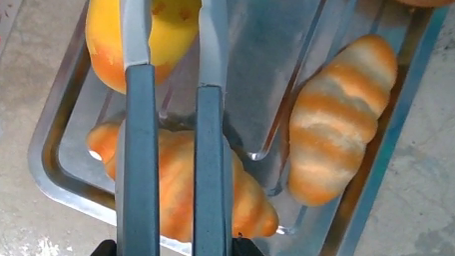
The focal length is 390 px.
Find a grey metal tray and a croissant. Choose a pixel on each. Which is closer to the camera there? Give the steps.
Grey metal tray: pixel (286, 30), depth: about 30.8 cm
Croissant: pixel (340, 105), depth: about 26.7 cm
Compare the depths: 26.7 < 30.8
Closer: croissant
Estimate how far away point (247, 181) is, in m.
0.272
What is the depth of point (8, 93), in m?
0.322
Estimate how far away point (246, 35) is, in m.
0.310
